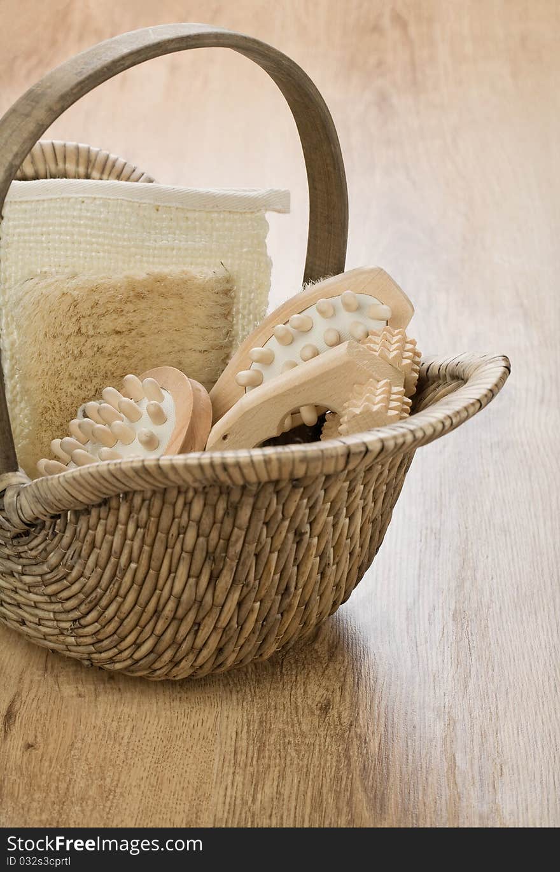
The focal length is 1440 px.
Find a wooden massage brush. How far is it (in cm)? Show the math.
Position in the image: (328, 389)
Endpoints: (211, 430), (417, 366)
Size in the image = √((417 - 211)² + (430 - 366)²) = 216 px
Physical size ≈ 12.3 cm
Distance from the camera = focal length × physical size / size in the image = 1440 × 12.3 / 216 = 82.0 cm
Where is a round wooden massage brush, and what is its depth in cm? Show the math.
Position in the image: (136, 422)
Endpoints: (38, 462), (209, 397)
Size in the image = √((209 - 38)² + (462 - 397)²) = 183 px
Physical size ≈ 11.1 cm
Distance from the camera = focal length × physical size / size in the image = 1440 × 11.1 / 183 = 87.3 cm
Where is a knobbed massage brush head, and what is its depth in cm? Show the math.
Position in the image: (312, 331)
Endpoints: (210, 394), (393, 282)
Size in the image = √((393 - 210)² + (394 - 282)²) = 215 px
Physical size ≈ 13.0 cm
Distance from the camera = focal length × physical size / size in the image = 1440 × 13.0 / 215 = 87.1 cm
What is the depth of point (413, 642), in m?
0.915
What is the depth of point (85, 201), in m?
0.949
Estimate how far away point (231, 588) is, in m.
0.795
